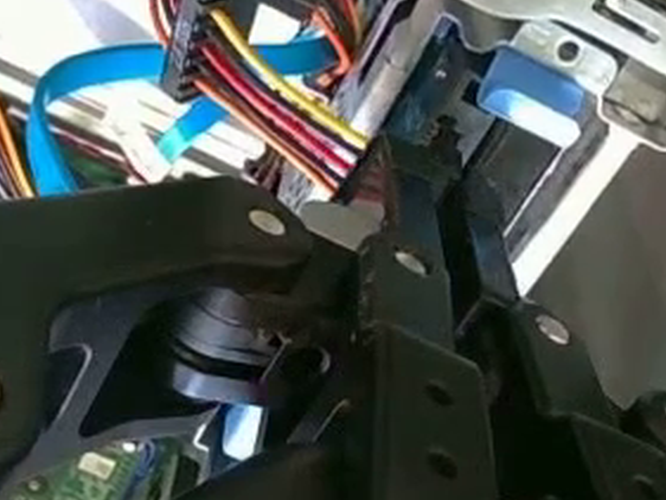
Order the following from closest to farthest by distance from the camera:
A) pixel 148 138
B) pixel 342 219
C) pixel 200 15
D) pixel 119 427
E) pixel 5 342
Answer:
pixel 5 342, pixel 119 427, pixel 342 219, pixel 200 15, pixel 148 138

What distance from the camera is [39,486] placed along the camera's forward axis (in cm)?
40.3

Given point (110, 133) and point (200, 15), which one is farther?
point (110, 133)

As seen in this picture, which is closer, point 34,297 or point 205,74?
point 34,297

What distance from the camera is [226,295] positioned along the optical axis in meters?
0.110

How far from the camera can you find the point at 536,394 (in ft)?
0.379

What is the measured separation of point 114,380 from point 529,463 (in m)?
0.050

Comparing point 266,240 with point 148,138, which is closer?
point 266,240

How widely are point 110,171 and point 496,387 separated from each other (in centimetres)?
20.4

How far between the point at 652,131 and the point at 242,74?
0.070m

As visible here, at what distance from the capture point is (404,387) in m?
0.092

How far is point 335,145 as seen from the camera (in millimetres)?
162

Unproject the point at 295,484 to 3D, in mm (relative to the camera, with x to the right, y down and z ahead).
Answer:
(-3, 21, 85)

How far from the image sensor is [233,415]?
0.118 m

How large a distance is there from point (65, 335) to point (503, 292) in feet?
0.232

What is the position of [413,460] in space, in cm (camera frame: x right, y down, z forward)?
(0.7, 1.9, 8.3)

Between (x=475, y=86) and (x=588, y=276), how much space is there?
0.144 m

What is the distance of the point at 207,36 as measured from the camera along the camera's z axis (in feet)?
0.516

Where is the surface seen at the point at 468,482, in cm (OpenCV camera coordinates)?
(1.2, 2.1, 8.3)

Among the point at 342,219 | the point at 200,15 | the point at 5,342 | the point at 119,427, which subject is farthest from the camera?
the point at 200,15

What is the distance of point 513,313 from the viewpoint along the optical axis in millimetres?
135

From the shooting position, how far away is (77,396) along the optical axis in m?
0.098

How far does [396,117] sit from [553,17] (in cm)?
4.3
